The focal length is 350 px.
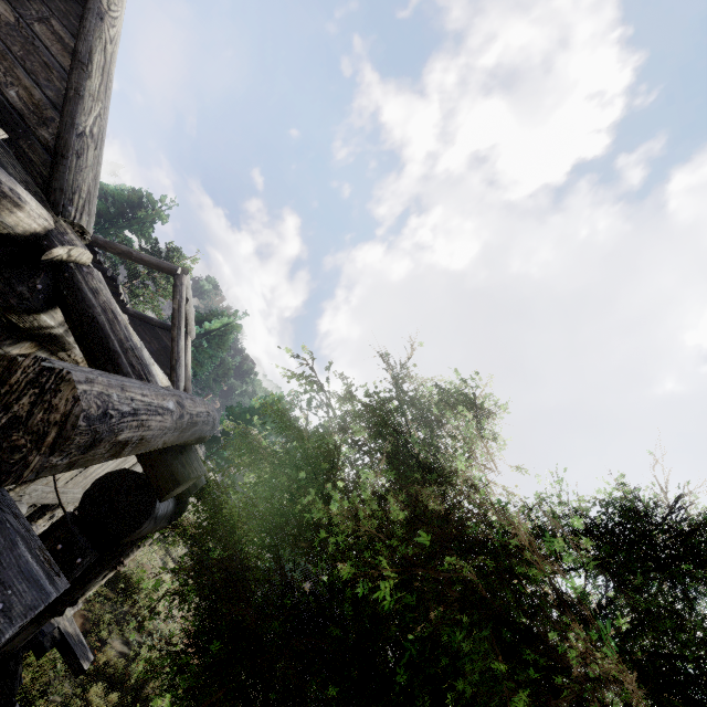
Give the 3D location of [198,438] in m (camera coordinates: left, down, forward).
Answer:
(1.39, 0.76, 3.16)

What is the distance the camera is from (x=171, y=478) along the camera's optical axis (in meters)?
3.07

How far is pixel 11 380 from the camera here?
3.84 feet

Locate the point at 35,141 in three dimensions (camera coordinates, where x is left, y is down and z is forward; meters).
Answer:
(3.29, -2.19, 3.66)

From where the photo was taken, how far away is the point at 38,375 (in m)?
1.20

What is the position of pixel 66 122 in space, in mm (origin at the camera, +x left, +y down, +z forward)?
(3079, -2486, 3797)

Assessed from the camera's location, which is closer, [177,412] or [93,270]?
[177,412]

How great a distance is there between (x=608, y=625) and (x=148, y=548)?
17940 mm

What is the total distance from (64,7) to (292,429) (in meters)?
5.89

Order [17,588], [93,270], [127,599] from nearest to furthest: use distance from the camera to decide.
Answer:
[17,588]
[93,270]
[127,599]

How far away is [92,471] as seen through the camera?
8570 millimetres

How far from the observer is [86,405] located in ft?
4.09

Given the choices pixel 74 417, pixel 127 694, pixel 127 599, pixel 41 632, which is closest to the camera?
pixel 74 417

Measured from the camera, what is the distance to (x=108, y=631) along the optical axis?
9.57 meters

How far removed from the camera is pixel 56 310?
3508 millimetres

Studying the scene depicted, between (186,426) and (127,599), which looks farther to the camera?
(127,599)

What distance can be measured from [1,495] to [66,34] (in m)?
5.73

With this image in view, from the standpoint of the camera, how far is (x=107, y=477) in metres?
3.03

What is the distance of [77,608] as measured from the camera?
5.88m

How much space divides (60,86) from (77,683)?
11188mm

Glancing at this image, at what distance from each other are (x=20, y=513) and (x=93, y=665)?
10.7 m

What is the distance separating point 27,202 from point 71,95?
74.6 inches
